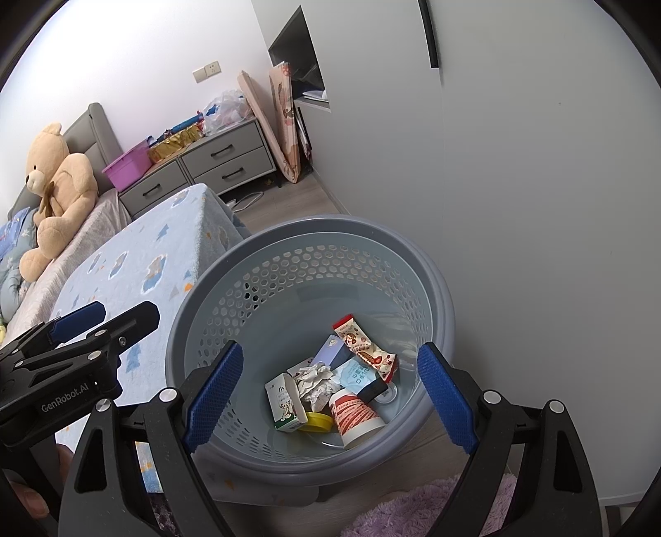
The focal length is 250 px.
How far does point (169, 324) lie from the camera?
26.6cm

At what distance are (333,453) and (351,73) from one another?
0.691 metres

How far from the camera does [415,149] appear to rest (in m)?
0.345

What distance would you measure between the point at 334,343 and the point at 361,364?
6.4 centimetres

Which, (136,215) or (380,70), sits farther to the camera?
(136,215)

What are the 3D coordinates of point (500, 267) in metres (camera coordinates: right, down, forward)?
(0.213, -0.012, 0.267)

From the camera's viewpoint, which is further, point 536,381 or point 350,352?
point 350,352

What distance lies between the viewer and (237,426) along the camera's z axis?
0.216 meters

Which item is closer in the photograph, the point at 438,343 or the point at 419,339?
the point at 438,343

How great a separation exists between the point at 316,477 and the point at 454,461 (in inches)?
19.91

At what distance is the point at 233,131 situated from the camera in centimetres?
110.7

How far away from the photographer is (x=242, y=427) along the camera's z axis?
21.9 cm

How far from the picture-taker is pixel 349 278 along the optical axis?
1.071 ft

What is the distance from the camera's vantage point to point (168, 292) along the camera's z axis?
0.307m

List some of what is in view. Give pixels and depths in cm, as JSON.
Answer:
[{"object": "basket", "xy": [231, 269], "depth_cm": 28.6}]

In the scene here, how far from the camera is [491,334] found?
331 mm

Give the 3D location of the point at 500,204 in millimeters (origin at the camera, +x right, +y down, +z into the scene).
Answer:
(187, -80, 226)

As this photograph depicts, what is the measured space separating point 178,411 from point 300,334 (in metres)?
0.340
